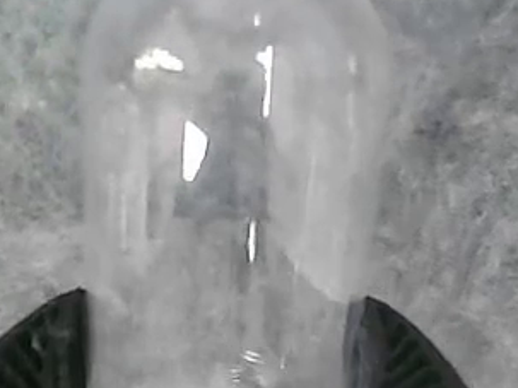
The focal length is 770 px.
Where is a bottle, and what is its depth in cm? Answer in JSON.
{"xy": [235, 69], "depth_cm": 11.3}
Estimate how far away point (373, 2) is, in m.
0.118
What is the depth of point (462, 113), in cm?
12.5
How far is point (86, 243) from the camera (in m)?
0.128
